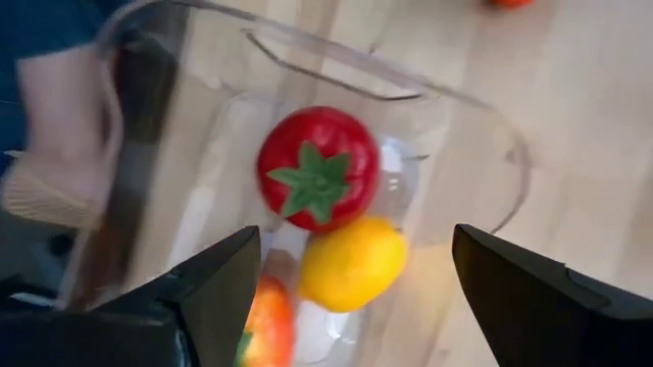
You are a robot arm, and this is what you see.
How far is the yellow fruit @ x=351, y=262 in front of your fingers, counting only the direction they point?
Approximately 6.0 centimetres.

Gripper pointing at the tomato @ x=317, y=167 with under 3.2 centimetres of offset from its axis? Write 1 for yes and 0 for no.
1

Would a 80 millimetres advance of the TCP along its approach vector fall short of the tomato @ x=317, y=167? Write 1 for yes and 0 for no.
0

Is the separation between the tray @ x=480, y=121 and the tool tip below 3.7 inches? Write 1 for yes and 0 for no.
0

